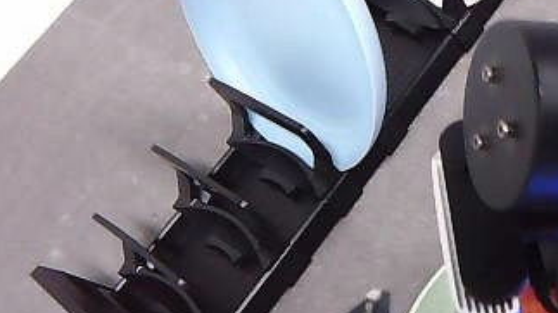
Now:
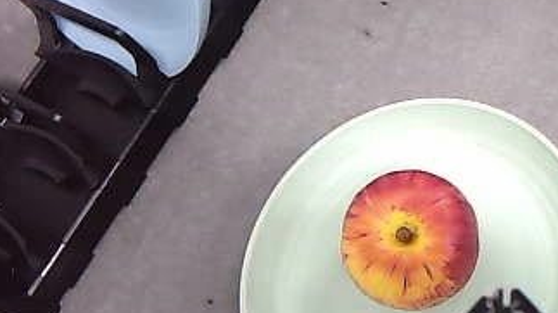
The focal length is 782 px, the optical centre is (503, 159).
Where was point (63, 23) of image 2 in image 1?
[253, 116]
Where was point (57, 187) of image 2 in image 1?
[233, 265]
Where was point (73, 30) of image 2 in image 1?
[261, 123]
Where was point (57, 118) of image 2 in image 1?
[243, 204]
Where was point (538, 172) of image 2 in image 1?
out of view
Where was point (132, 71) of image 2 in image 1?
[309, 164]
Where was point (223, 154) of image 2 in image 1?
[381, 246]
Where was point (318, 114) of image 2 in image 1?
hidden
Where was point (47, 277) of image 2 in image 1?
out of view
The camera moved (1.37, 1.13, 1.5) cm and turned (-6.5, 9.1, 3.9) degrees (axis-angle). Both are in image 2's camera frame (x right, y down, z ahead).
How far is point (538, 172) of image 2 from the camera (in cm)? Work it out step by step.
Same point in image 1: out of view, so can't triangulate
Depth ≈ 45.3 cm
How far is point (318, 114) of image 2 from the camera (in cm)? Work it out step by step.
Same point in image 1: hidden, so can't triangulate
Depth ≈ 50.4 cm
